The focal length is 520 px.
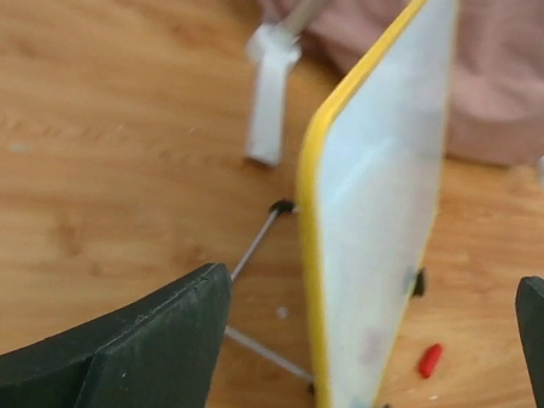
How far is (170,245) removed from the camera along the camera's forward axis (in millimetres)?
429

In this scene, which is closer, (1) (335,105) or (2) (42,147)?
(1) (335,105)

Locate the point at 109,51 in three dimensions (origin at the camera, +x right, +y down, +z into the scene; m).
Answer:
(-0.146, -0.141, 0.521)

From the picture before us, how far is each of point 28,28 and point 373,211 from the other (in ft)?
1.21

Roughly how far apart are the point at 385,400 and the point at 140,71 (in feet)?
1.23

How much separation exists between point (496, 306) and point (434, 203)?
15.4 centimetres

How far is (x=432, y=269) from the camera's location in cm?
55.9

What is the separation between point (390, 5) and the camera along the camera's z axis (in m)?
0.55

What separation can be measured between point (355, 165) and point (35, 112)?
0.31 meters

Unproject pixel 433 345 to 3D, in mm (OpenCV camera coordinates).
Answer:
(158, 139, 486)

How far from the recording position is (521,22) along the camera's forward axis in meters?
0.53

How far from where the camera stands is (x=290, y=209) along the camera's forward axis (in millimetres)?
510

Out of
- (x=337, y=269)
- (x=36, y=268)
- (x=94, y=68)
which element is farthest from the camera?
(x=94, y=68)

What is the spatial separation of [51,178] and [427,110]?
283 millimetres

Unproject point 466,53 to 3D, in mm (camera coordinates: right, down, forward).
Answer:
(219, -171, 563)

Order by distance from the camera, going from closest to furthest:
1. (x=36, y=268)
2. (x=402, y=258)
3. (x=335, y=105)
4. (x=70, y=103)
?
(x=335, y=105)
(x=36, y=268)
(x=402, y=258)
(x=70, y=103)

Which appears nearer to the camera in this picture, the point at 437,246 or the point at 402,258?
the point at 402,258

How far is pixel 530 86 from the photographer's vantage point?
1.848ft

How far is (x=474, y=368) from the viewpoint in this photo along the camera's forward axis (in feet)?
1.65

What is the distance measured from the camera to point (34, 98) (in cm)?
45.3

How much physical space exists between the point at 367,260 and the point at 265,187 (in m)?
0.24

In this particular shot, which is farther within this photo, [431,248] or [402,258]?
[431,248]

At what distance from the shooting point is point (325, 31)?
59.5 centimetres
